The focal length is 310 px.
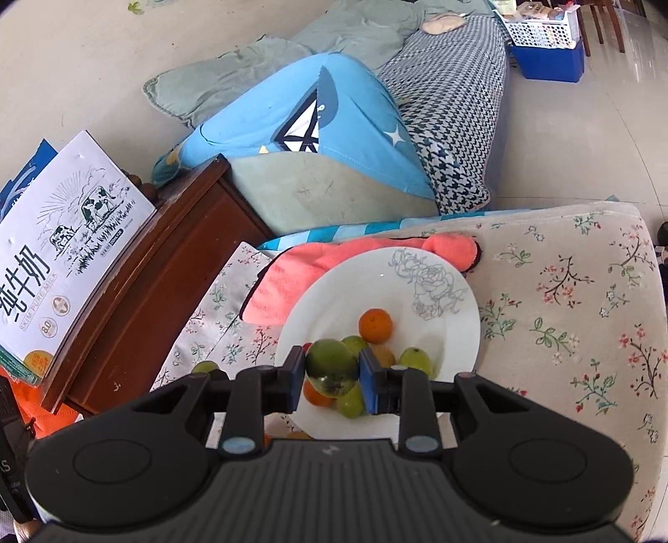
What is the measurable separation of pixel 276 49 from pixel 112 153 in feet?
2.019

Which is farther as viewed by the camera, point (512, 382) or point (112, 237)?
point (112, 237)

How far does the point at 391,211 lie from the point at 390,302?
0.506 feet

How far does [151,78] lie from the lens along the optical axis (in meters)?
0.653

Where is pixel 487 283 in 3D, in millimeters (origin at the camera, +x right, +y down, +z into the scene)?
(147, 2, 264)

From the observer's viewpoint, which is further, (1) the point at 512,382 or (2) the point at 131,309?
(2) the point at 131,309

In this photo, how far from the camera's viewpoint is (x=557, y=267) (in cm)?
22.9

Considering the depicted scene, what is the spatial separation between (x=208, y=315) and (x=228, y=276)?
0.073 m

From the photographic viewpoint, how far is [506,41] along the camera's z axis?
996 millimetres

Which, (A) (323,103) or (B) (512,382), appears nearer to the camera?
(B) (512,382)

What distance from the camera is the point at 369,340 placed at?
264mm

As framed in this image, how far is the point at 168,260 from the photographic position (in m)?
0.427

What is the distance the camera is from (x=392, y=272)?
1.022 feet

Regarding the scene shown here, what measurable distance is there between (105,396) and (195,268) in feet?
0.828

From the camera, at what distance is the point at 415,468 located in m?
0.049

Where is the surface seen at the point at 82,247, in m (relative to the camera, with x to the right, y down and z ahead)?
(-0.374, -0.051, 0.358)

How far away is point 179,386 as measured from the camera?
3.11 inches

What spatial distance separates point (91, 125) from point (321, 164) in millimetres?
688

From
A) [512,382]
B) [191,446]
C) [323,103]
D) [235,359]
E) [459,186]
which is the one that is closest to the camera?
[191,446]

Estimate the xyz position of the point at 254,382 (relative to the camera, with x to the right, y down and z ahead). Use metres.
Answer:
(-0.022, 0.029, 0.084)

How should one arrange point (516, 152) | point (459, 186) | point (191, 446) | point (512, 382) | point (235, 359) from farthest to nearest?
1. point (516, 152)
2. point (459, 186)
3. point (235, 359)
4. point (512, 382)
5. point (191, 446)

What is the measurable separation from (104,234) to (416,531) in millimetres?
515

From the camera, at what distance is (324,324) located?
324mm
